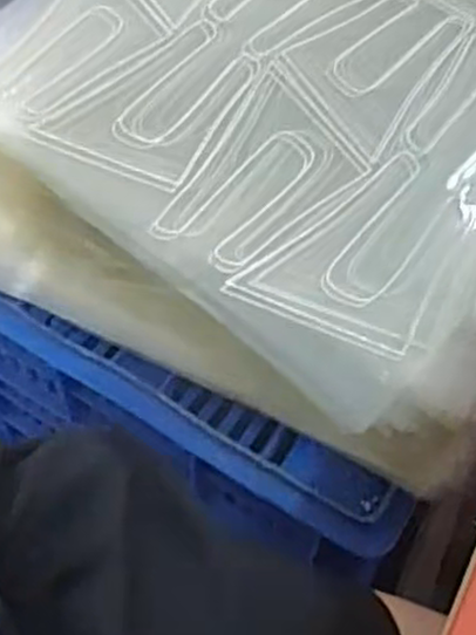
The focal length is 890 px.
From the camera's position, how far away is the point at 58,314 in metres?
0.709

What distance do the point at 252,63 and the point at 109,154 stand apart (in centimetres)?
13.1

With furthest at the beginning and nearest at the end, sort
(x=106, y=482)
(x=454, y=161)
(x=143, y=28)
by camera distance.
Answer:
1. (x=143, y=28)
2. (x=454, y=161)
3. (x=106, y=482)

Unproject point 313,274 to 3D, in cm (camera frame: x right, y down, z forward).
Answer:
(5.0, -2.9, 59.0)

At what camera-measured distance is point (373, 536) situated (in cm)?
65.3

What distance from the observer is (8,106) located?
2.181 ft

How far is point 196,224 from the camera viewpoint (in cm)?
60.8

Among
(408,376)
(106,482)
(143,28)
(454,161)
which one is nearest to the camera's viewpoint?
(106,482)

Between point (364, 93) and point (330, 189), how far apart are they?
92mm

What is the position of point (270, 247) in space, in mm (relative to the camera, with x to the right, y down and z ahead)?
(22, -47, 598)

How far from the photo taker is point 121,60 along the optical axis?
67.6 cm

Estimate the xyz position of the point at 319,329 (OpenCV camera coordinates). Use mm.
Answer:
(52, 7, 573)

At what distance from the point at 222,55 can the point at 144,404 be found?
0.279 m

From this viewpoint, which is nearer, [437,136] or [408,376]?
[408,376]

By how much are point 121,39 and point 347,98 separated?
186 millimetres

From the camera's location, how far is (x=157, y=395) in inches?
27.87

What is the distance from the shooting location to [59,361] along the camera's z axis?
735 mm

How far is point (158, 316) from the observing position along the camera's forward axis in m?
0.692

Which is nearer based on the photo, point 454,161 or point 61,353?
point 454,161

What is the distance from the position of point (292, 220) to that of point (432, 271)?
0.326 feet

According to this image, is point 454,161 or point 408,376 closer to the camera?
point 408,376

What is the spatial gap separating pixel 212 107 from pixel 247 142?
0.041 m

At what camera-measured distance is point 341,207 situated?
2.003 feet
